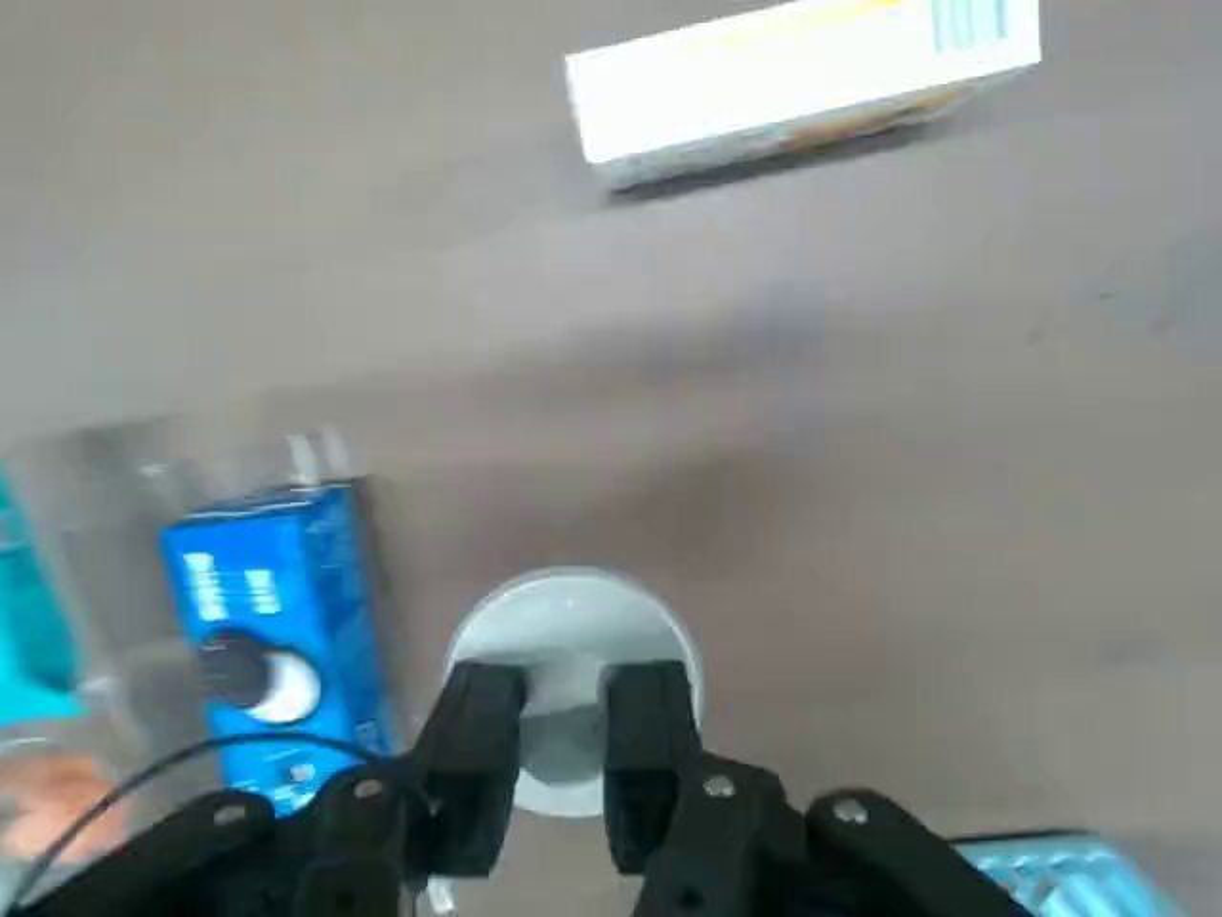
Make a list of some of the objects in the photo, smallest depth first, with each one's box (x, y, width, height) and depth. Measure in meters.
- white box: [565, 0, 476, 189], 0.252 m
- teal object: [0, 476, 84, 250], 0.293 m
- orange object: [0, 753, 128, 111], 0.295 m
- blue box: [162, 483, 231, 331], 0.314 m
- teal object: [957, 833, 229, 84], 0.387 m
- clear plastic container: [2, 420, 351, 409], 0.399 m

